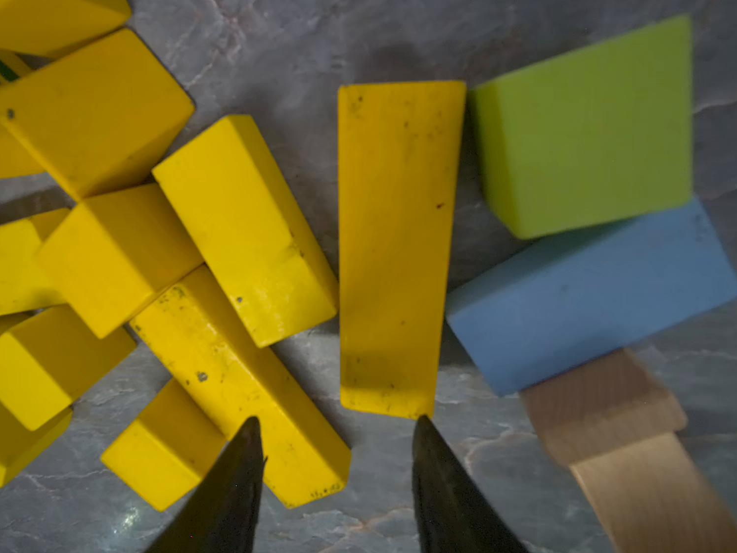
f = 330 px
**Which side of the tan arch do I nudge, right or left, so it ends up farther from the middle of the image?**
left

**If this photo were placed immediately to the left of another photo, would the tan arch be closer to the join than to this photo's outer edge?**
yes

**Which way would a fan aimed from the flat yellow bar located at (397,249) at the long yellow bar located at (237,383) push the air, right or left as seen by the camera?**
left

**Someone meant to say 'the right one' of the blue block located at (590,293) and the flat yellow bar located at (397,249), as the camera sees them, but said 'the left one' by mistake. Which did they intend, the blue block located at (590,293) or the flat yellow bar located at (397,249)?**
the blue block

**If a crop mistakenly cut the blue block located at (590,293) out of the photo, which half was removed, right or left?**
right

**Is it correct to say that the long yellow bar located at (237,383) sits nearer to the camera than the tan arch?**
no

